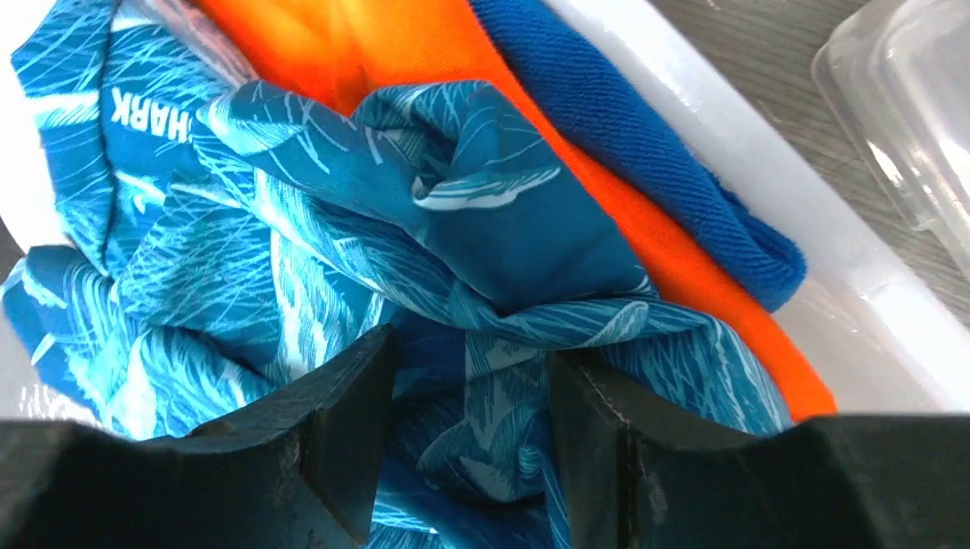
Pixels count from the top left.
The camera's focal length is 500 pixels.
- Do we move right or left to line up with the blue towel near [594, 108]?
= right
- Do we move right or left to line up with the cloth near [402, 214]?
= left
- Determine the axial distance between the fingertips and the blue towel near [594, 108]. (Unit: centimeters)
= 2.3
